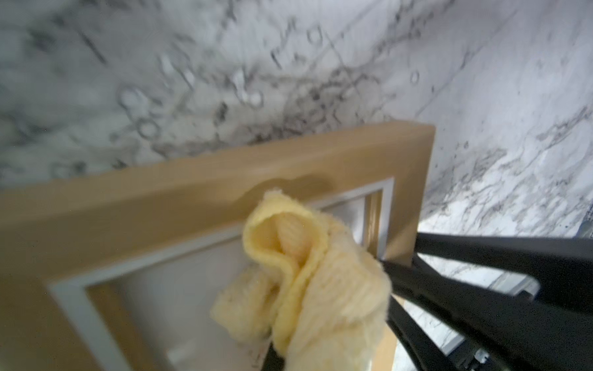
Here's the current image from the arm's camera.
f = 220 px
quick q: the surface at [486, 184] farther from cam than the surface at [345, 61]? -> yes
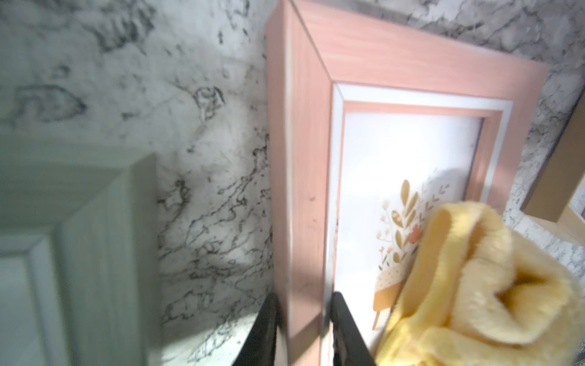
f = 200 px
quick q: the bunched pale-yellow cloth at [474, 285] farther from cam than the rail at [303, 158]? -> yes
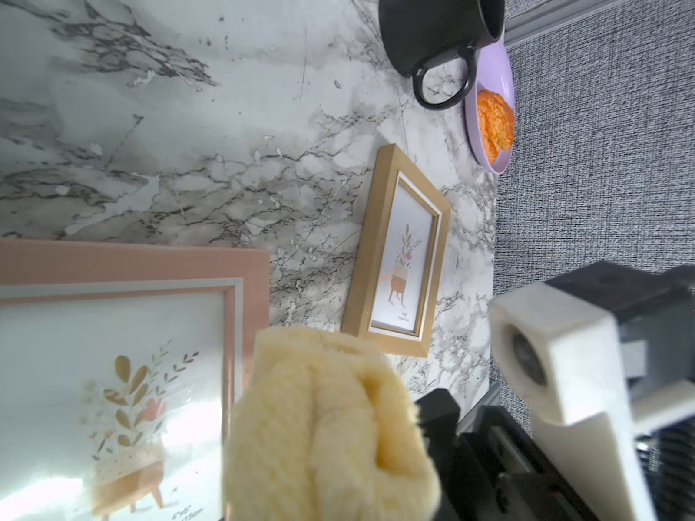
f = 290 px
quick q: the surface at [514, 65] farther from cam than the surface at [409, 298]? -> yes
